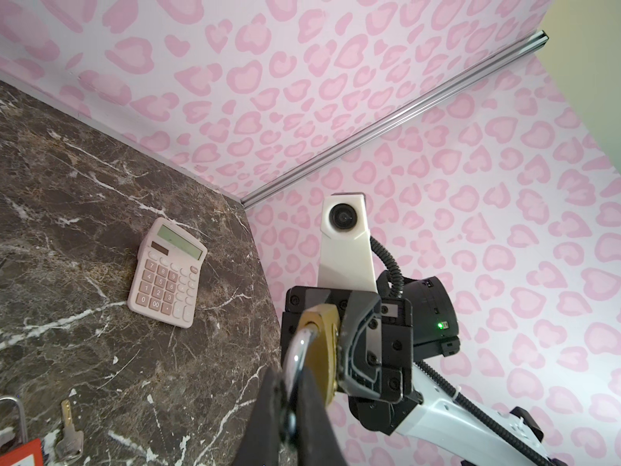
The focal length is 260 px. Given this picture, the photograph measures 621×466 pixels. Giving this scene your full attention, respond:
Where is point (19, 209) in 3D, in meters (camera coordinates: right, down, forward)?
(-0.327, -0.025, 0.263)

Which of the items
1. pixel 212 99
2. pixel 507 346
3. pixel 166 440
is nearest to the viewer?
pixel 166 440

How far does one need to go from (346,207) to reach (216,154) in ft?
1.783

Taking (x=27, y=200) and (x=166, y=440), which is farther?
(x=166, y=440)

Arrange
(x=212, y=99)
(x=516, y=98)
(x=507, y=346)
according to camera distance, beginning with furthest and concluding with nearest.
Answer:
(x=516, y=98) > (x=507, y=346) > (x=212, y=99)

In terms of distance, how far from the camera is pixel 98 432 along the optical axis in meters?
0.258

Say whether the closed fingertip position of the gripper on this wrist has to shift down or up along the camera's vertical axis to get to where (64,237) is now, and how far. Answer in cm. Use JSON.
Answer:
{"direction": "up", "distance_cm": 4.5}

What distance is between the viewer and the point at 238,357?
0.534 m

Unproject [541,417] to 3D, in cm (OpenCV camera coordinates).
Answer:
(54.5, 41.0, 67.8)

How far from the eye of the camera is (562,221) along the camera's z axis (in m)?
0.716

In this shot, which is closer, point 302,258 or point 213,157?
point 213,157

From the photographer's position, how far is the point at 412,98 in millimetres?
797

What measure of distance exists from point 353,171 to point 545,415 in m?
0.748

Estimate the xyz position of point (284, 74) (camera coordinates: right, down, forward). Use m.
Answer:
(-0.055, -0.303, 0.530)

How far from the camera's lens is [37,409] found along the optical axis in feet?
0.721

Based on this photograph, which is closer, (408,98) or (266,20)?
(266,20)

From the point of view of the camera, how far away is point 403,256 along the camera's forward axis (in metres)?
0.796

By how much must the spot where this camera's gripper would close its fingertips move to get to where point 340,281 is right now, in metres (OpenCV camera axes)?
(0.034, -0.012, 0.129)

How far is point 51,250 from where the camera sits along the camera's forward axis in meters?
0.277

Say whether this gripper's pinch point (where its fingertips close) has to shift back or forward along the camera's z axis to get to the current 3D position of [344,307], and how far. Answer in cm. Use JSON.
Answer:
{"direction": "forward", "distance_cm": 10.7}

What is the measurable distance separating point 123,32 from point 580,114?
102.0 cm

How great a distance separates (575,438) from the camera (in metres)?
0.659

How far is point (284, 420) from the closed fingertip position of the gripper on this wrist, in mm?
22

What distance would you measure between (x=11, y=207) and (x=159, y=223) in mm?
171

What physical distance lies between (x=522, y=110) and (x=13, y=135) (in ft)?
3.482

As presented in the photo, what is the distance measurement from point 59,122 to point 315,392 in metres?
0.495

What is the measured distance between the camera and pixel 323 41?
1.661 ft
